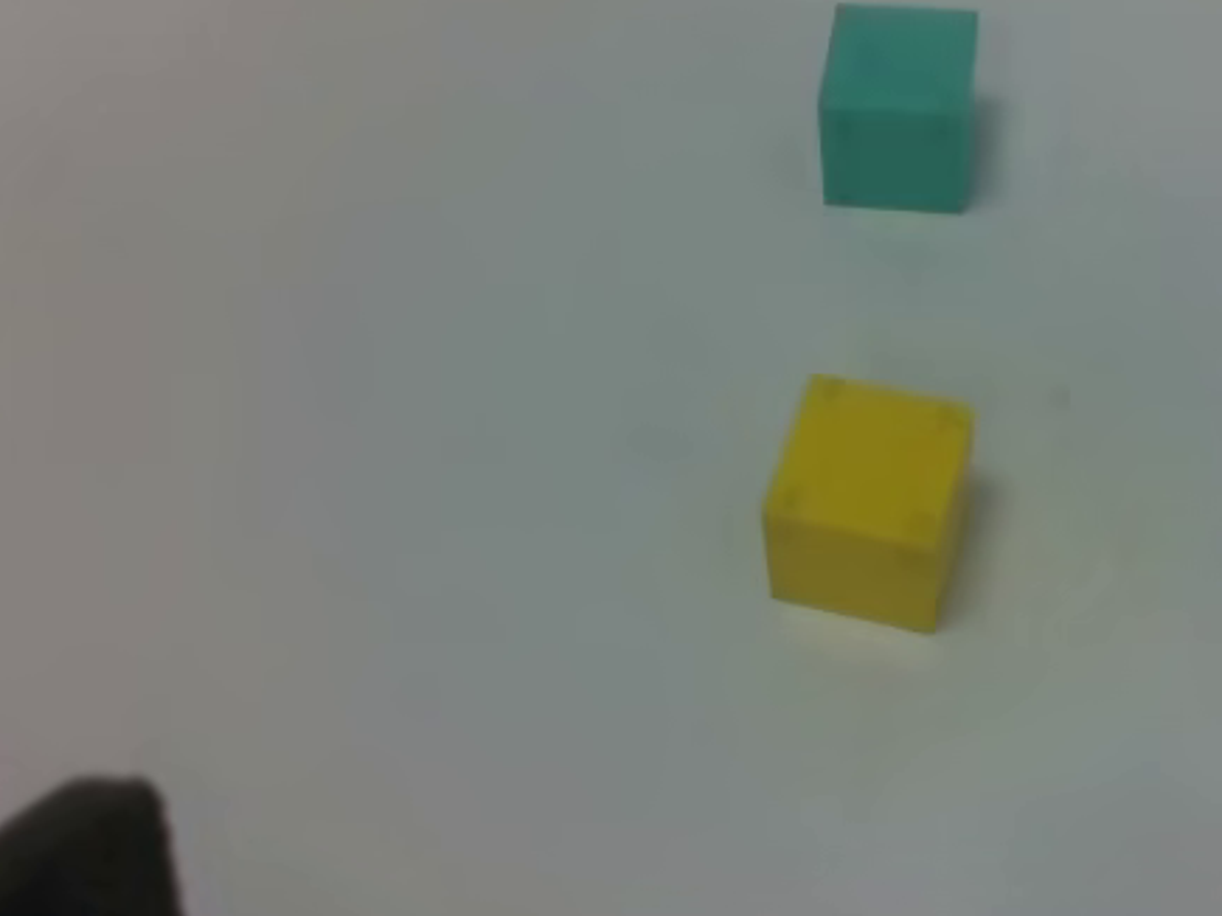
Would a 30 millimeters gap between the fingers be too small for the teal-green cube located at (897, 94)? Reply YES or NO. -> YES
Picture the camera frozen in place: which way must the yellow cube located at (872, 476) move to reach the horizontal centre of the image? -> left
The yellow cube located at (872, 476) is the goal: which vertical direction on screen gets the teal-green cube located at (897, 94) there? -> down
For the teal-green cube located at (897, 94) to end up horizontally centred in the image, which way sideways does it need to move? -> left
